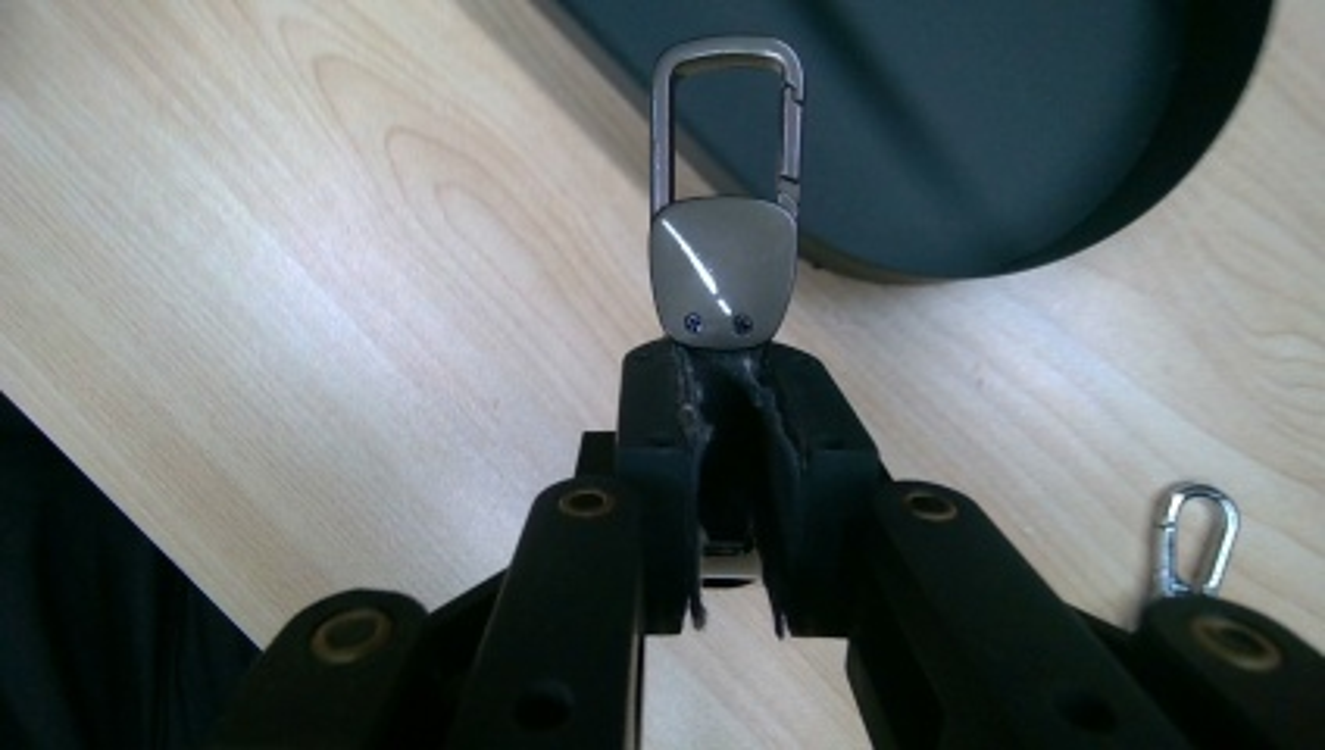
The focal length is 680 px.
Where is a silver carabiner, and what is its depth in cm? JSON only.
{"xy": [1217, 542], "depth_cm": 20.2}
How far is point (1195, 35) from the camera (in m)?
0.186
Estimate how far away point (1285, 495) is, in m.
0.202
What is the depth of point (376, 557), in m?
0.203
